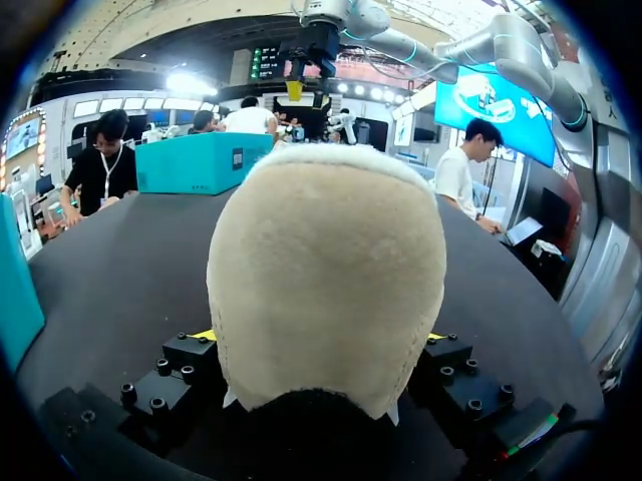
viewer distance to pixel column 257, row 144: 56.5 cm
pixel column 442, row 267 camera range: 5.2 cm
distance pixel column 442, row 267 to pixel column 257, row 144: 63.5 cm
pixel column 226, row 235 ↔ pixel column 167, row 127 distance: 654.0 cm
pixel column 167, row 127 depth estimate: 400.7 cm
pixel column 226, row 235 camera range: 5.1 cm
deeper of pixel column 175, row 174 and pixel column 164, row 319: Pixel column 175, row 174
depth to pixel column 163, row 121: 381.4 cm
